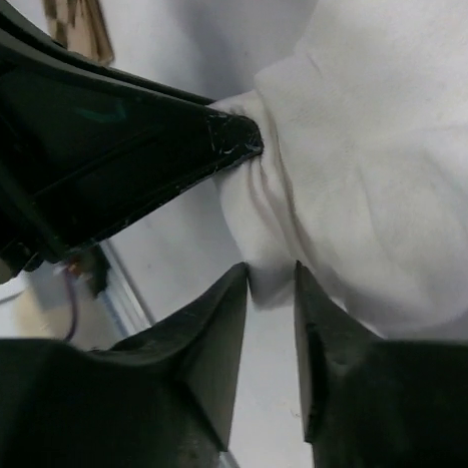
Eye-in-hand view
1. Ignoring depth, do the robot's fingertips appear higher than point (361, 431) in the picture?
yes
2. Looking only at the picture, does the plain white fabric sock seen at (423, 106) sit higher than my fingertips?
yes
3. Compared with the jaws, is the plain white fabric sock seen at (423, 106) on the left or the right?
right
